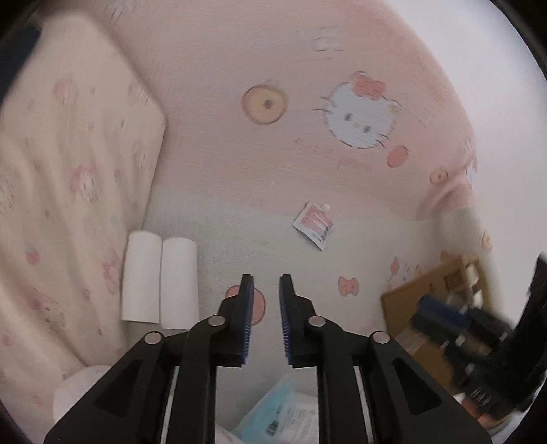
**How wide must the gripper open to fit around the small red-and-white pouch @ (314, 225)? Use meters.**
0.066 m.

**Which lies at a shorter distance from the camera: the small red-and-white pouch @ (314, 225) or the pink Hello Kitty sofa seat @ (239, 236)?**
The pink Hello Kitty sofa seat.

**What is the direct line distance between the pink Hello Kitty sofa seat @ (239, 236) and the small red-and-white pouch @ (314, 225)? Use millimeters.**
143 mm.

